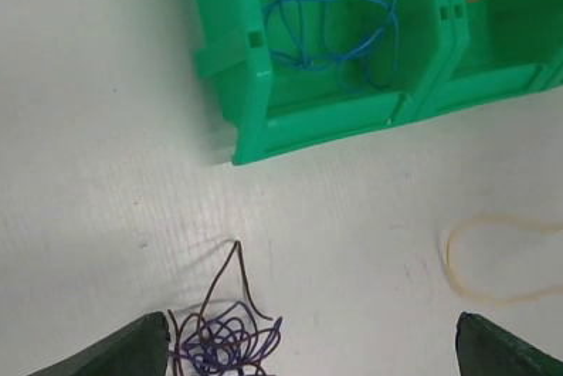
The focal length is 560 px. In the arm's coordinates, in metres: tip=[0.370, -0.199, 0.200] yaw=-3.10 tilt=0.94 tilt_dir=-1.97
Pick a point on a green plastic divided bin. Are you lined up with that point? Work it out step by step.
Green plastic divided bin: pixel (282, 109)
Spot straight below the gripper: (146, 273)
Offset right in the picture ≈ 0.065 m
Offset up in the picture ≈ 0.089 m
Picture right, in the arm's axes = (cos(yaw), sin(yaw)) = (cos(-3.10), sin(-3.10)) = (-0.999, -0.042)
Picture up, in the arm's axes = (-sin(yaw), cos(yaw)) = (0.042, -0.999)
Move = offset right × picture right + offset up × picture up = 0.065 × (-0.999, -0.042) + 0.089 × (0.042, -0.999) = (-0.061, -0.092) m
New position = tip + move = (0.370, -0.199) + (-0.061, -0.092) = (0.309, -0.291) m
Distance to move = √((-0.061)² + (-0.092)²) = 0.110 m
Lined up (within 0.02 m)? 0.110 ≥ 0.02, so no
